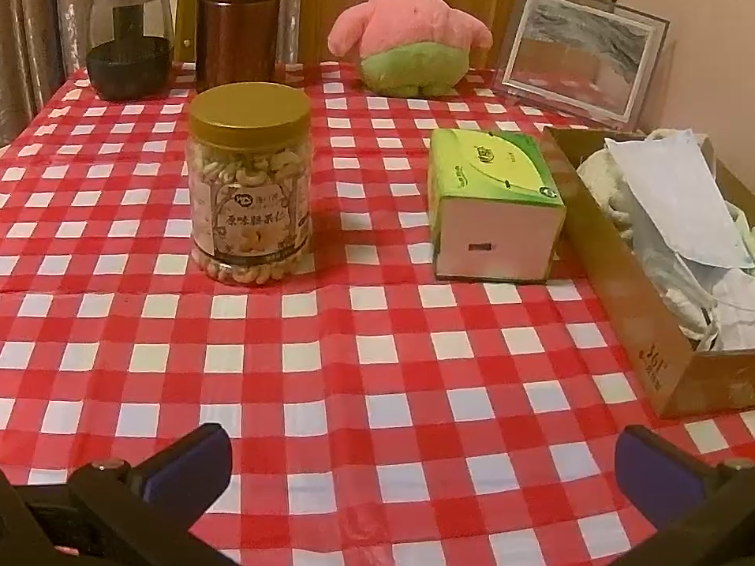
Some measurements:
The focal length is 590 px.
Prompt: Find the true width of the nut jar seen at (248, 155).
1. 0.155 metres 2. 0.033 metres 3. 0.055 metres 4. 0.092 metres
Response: 4

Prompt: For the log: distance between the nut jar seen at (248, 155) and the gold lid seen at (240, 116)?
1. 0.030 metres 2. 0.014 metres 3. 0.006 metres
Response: 1

